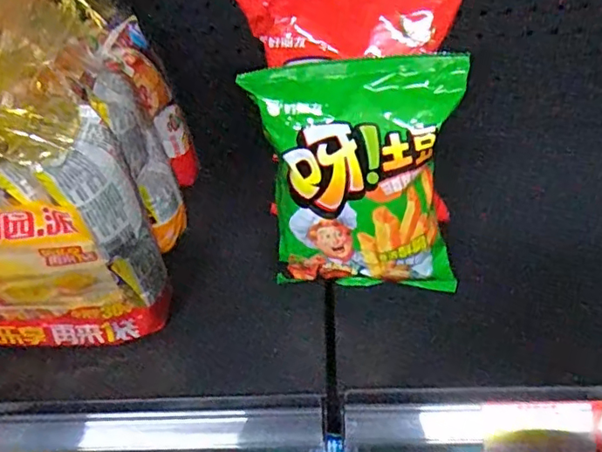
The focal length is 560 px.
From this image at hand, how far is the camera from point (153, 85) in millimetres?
532

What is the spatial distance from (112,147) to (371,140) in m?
0.173

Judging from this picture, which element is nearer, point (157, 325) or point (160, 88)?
point (157, 325)

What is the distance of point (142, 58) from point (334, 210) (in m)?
0.248

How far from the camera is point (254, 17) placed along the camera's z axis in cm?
43.4

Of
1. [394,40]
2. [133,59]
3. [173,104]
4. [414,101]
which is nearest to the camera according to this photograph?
[414,101]

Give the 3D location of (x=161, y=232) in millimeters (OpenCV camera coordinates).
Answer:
(-125, 6, 504)

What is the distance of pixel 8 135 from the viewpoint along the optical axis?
13.73 inches

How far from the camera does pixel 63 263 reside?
0.386 m

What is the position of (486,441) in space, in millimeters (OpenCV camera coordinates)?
(130, 152, 396)

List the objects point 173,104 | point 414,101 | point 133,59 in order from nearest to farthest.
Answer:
point 414,101 → point 133,59 → point 173,104

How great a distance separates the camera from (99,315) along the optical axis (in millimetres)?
430

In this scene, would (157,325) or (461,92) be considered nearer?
(461,92)

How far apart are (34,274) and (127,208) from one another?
81 millimetres

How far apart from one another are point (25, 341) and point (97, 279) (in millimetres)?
105

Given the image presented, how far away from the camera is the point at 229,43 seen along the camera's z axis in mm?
587

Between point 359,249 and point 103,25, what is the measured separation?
1.024 ft

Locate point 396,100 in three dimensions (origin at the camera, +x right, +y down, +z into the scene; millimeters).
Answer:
(63, -83, 373)

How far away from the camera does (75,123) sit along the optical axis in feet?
1.227

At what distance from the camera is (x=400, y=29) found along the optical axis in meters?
0.418

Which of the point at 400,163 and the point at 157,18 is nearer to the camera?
the point at 400,163

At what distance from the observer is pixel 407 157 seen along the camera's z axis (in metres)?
0.377

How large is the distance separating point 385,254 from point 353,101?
4.63 inches
